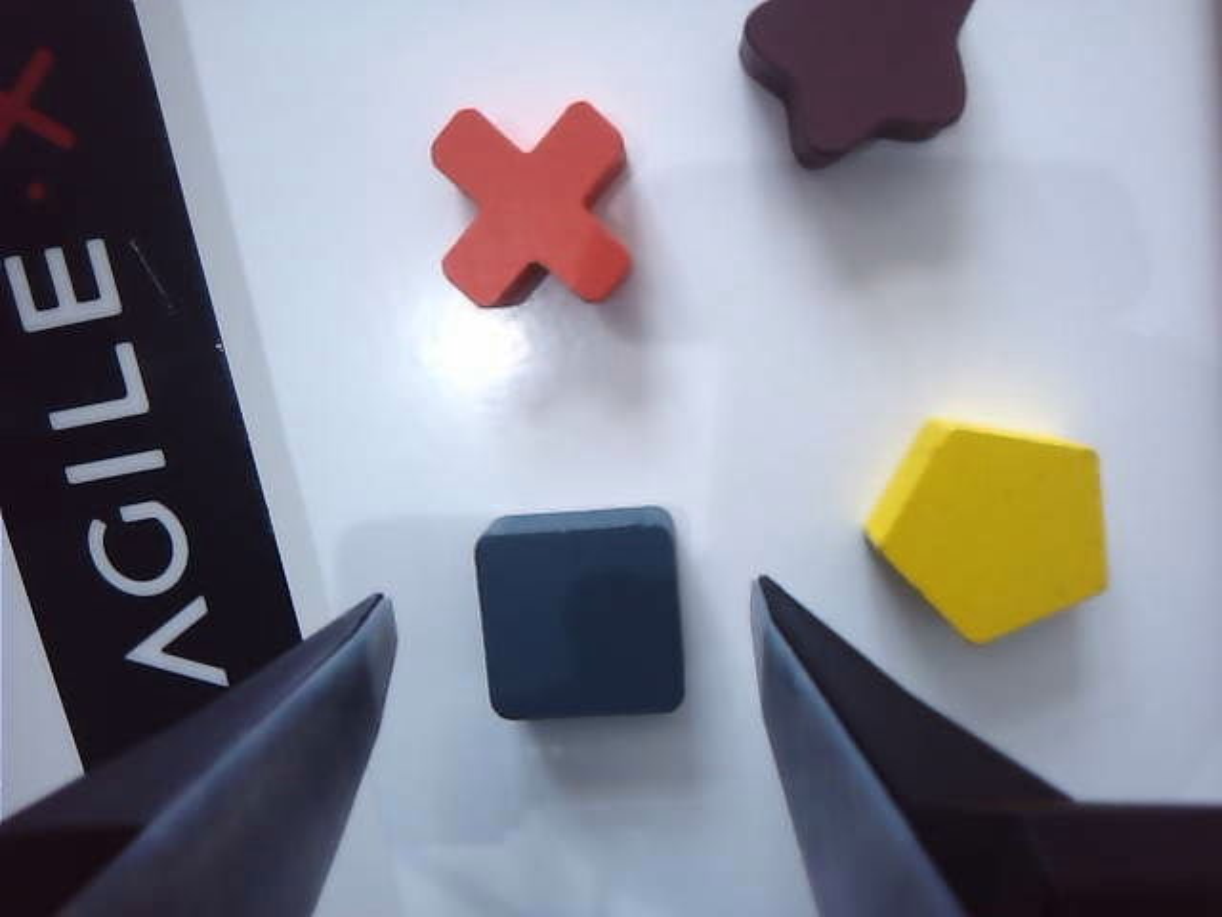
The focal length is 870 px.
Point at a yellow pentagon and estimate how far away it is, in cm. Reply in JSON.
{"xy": [991, 528], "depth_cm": 13.4}
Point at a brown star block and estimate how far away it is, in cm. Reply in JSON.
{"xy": [854, 73], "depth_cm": 12.6}
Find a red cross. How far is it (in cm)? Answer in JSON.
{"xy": [531, 203], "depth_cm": 13.2}
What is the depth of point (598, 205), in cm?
14.3
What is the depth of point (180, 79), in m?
0.182
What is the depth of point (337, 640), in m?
0.100
